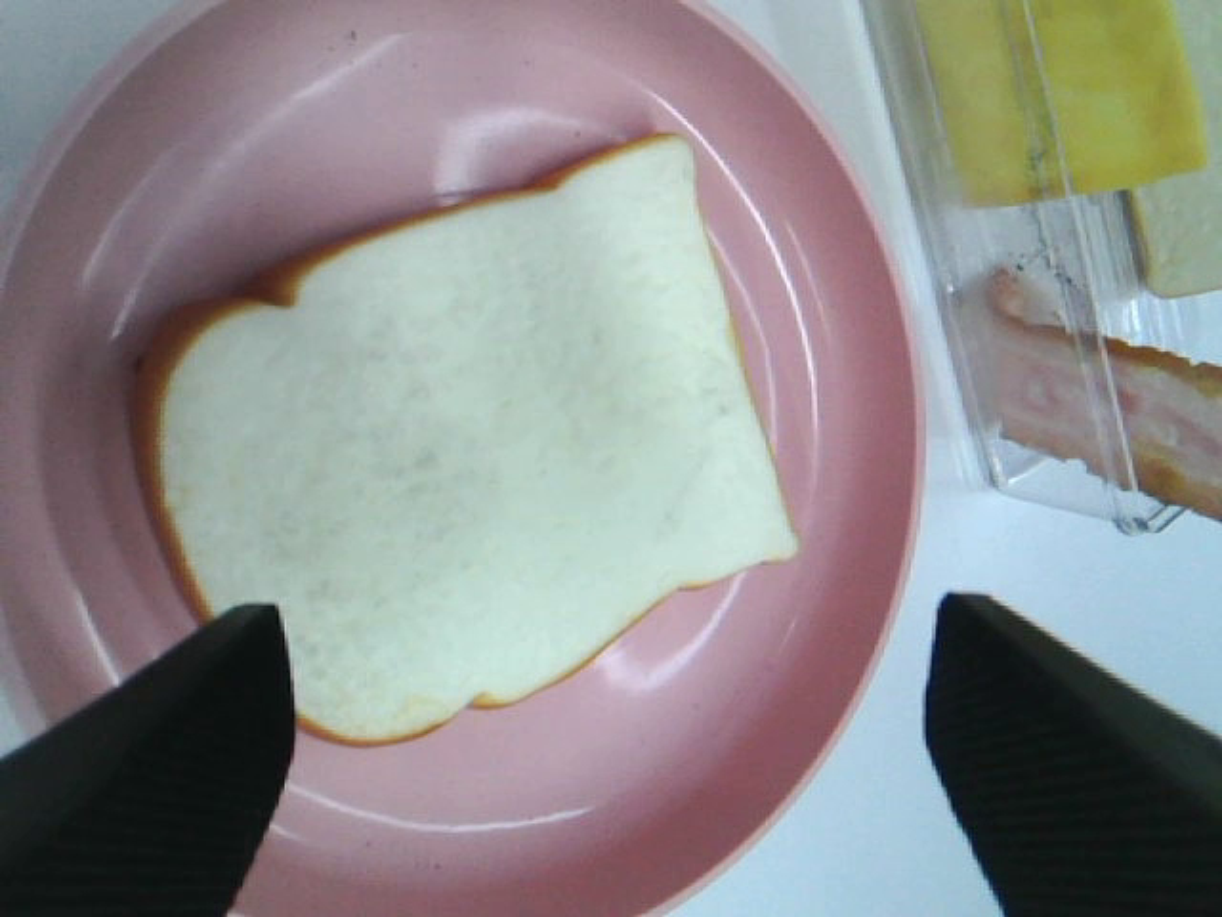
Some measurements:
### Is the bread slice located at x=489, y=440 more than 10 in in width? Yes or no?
no

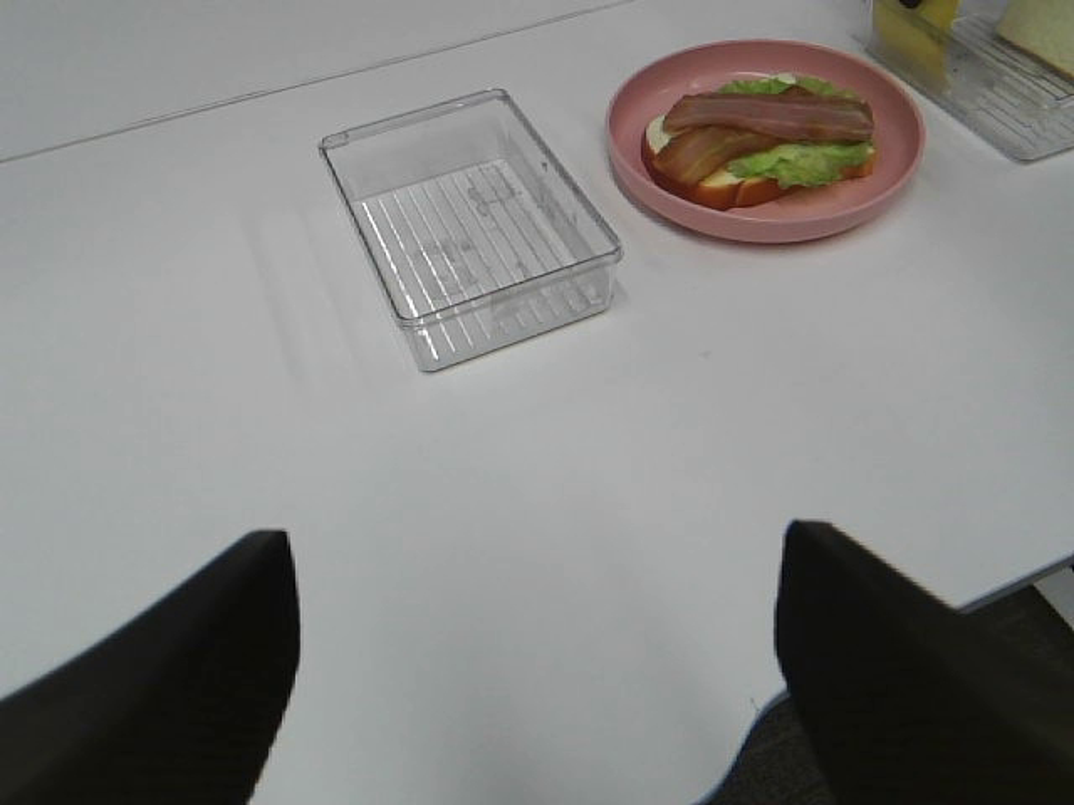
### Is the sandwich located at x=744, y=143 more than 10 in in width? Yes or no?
no

